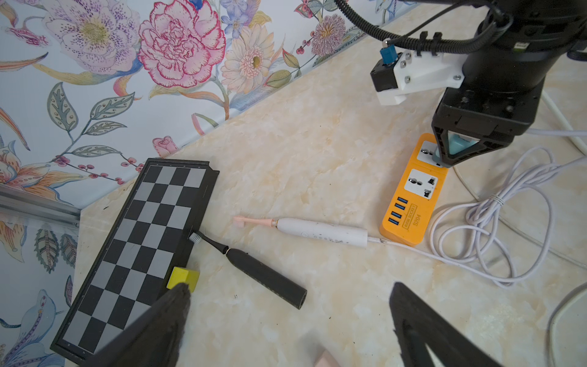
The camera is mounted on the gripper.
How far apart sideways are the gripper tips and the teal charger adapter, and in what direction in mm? Right: 182 millimetres.
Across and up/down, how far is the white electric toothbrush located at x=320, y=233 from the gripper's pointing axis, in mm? Right: 43 millimetres, down: 115 millimetres.
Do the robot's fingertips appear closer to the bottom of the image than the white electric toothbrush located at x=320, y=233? Yes.
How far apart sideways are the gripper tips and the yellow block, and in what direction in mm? Left: 164 millimetres.
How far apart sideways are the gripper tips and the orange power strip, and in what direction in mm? Right: 168 millimetres.
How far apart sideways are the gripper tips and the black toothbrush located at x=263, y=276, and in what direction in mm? Left: 38 millimetres.
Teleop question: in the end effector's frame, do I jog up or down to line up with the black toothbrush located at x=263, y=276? Down.
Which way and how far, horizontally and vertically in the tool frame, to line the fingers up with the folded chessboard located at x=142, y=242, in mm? Left: 251 millimetres, down: 160 millimetres.
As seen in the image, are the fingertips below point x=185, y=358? No.
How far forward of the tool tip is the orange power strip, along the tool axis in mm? 179 millimetres.
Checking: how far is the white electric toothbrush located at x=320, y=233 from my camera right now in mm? 302 millimetres.
